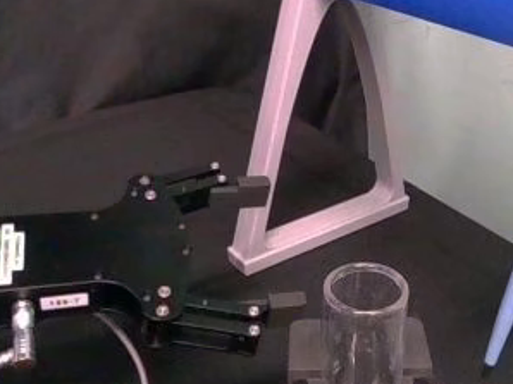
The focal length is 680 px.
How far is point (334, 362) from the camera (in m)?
0.14
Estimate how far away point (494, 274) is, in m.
0.50
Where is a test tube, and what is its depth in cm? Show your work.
Location: (365, 293)
Endpoints: (324, 370), (401, 370)
Size in the image = 401 - 324 = 77 px
True size ≈ 1.6 cm
Distance = focal length * true size / size in the image = 680 * 1.6 / 77 = 14.1 cm
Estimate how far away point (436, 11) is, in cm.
37.1
